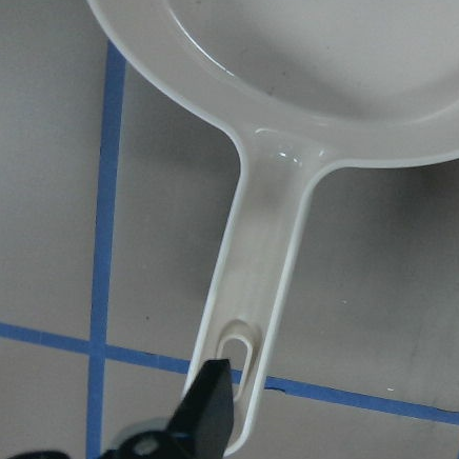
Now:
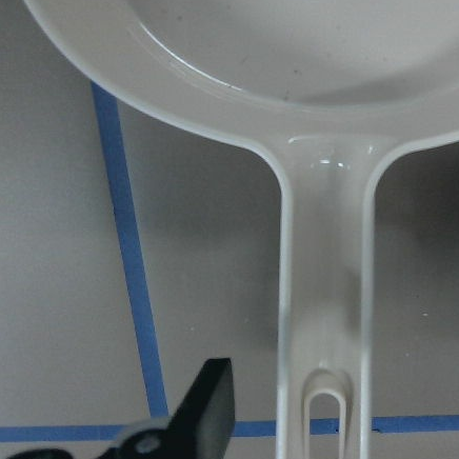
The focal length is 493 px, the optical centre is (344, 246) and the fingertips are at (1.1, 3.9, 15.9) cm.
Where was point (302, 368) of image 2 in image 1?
[224, 315]
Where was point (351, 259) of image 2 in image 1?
[282, 240]
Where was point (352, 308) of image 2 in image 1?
[274, 279]
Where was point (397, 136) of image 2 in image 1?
[343, 150]
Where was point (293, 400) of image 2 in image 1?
[211, 339]
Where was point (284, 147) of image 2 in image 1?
[251, 135]
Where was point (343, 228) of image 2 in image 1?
[283, 213]
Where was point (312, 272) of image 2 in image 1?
[252, 241]
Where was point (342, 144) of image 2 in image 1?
[300, 144]
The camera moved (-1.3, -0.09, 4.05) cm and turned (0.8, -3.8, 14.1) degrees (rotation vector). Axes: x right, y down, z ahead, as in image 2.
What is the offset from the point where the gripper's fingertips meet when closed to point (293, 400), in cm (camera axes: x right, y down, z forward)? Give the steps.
In image 1: (211, 339)
Lens distortion: small
Without the rotation = (211, 339) rotated by (-0.8, 3.8, -14.1) degrees = (272, 370)
Parallax in y = 370 - 400 = -30 px
Pixels from centre = 370 - 246 = 124 px
Depth = (focal length × move down - pixels from centre × move ahead) / parallax = (493 × (-0.09) - 124 × 4.05) / (-30) = (-44.37 - 502.2) / (-30) = -546.57 / (-30) = 18.2 cm
Right of the camera = (x - centre x) × depth / focal length = (293 - 344) × 18.2 / 493 = -1.9 cm
Down from the camera = (y - centre y) × depth / focal length = (400 - 246) × 18.2 / 493 = 5.7 cm
From the fingertips = (right, down, depth) - fingertips = (-1.9, 5.7, 18.2) - (1.1, 3.9, 15.9) = (-3.0, 1.8, 2.3) cm
Would closing now pinch that exact spot? no
